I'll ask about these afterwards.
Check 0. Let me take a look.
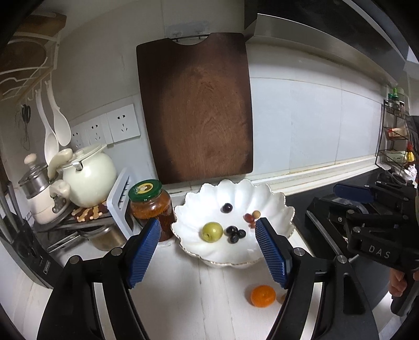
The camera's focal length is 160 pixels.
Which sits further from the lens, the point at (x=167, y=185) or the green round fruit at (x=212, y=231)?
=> point at (x=167, y=185)
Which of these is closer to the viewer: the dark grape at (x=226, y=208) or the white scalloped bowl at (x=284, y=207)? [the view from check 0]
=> white scalloped bowl
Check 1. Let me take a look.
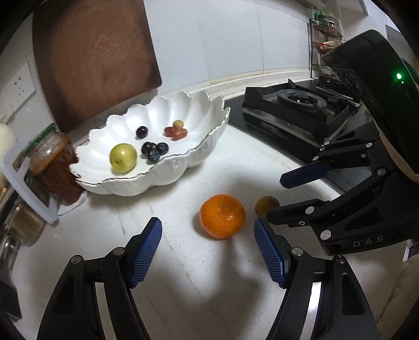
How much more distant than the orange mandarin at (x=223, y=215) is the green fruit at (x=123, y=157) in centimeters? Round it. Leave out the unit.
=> 8
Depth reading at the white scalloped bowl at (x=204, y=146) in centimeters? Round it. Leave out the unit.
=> 18
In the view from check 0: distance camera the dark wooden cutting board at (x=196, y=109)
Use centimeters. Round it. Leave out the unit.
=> 36
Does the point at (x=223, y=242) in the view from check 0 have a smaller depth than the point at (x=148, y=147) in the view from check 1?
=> no
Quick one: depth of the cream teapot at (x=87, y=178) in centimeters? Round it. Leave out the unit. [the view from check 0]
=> 28
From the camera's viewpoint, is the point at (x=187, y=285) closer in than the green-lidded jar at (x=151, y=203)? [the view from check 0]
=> yes
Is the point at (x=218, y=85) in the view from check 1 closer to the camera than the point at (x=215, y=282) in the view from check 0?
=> no
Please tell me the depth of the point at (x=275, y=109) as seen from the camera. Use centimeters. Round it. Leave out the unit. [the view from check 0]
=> 40
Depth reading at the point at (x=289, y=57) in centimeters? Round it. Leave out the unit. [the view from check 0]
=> 33
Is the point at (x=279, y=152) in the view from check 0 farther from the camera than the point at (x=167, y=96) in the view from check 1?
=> yes
